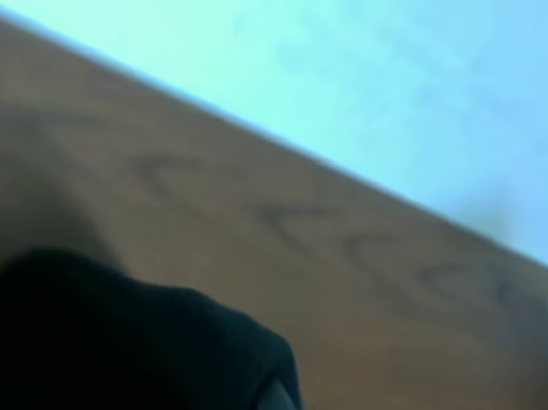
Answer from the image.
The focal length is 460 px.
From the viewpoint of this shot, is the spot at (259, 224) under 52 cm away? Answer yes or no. Yes
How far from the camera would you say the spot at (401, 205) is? 55.5 cm
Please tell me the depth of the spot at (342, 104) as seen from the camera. 43.5 cm
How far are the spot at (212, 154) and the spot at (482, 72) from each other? 24.8 cm
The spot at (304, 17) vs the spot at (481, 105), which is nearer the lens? The spot at (304, 17)
